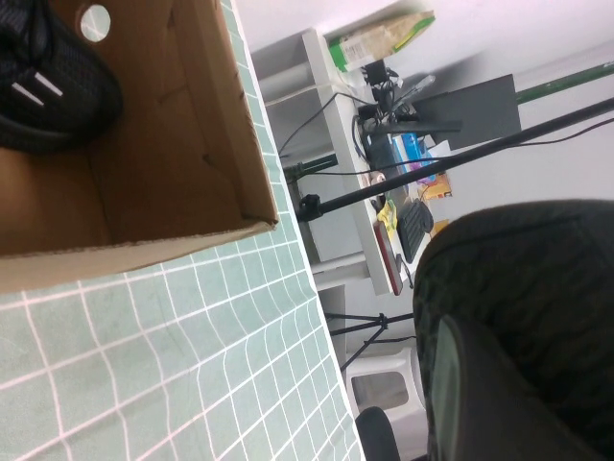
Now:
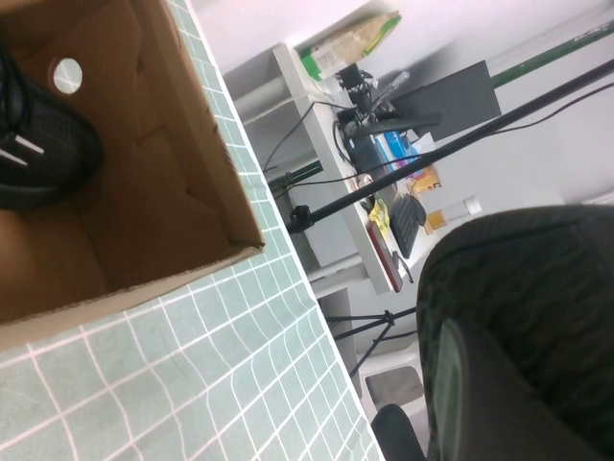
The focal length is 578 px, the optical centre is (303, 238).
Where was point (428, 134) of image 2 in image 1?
[445, 142]
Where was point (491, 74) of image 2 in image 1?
[517, 89]
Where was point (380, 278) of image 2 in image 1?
[381, 278]
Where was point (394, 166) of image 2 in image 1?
[408, 168]
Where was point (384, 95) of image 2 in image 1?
[406, 96]
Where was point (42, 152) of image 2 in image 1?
[61, 94]
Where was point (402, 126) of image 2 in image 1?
[421, 129]
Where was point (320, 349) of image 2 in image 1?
[315, 340]
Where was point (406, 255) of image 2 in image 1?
[409, 260]
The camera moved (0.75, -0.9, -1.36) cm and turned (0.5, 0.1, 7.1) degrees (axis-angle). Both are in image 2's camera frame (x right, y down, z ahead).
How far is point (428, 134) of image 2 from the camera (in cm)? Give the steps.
Same point in image 1: (445, 142)
Lens distortion: small
Corrected for the turn = (445, 142) rotated by (-0.5, -0.1, -7.1) degrees = (431, 130)
Disparity in y = 130 − 134 = -4 px, too small to triangulate
Depth ≈ 173.7 cm
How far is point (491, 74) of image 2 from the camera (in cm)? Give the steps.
Same point in image 1: (517, 89)
Lens distortion: small
Corrected for the turn = (517, 89) rotated by (-0.5, -0.1, -7.1) degrees = (496, 69)
Disparity in x = 496 − 491 = 5 px, too small to triangulate
Depth ≈ 199.0 cm
